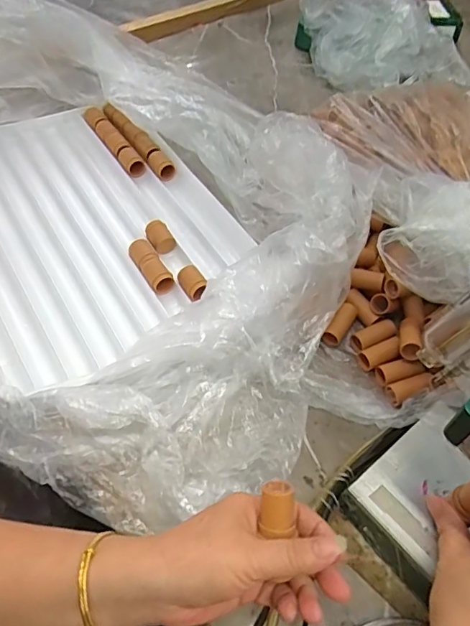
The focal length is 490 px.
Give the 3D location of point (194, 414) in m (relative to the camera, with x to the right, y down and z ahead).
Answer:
(-0.036, 0.091, 0.436)

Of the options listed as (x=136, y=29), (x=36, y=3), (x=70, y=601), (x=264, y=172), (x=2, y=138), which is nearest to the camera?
(x=70, y=601)

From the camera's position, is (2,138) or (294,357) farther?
(2,138)

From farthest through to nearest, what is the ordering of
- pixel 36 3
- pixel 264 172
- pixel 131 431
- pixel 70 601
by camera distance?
pixel 36 3, pixel 264 172, pixel 131 431, pixel 70 601

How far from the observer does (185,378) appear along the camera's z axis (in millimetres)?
443

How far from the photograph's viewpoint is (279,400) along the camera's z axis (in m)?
0.434

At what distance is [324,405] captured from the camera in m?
0.470

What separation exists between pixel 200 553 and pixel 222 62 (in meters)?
0.795

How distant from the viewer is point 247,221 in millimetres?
582

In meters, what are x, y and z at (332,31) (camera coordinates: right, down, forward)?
(0.158, -0.457, 0.789)

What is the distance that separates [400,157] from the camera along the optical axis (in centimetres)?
55.6

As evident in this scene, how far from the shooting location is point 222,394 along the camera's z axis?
1.452ft

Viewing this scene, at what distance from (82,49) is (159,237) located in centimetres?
32.0

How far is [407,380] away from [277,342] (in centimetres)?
13.7

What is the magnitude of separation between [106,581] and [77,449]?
4.76 inches

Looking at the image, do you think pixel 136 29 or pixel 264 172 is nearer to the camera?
pixel 264 172

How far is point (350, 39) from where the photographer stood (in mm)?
789

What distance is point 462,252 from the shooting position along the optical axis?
0.394m

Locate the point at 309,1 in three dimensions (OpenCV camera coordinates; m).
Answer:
(0.122, -0.511, 0.798)

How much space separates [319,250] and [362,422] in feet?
0.570

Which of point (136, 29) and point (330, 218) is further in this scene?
point (136, 29)

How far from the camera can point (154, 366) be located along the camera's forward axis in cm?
43.6

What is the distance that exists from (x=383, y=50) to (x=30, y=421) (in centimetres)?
74.8
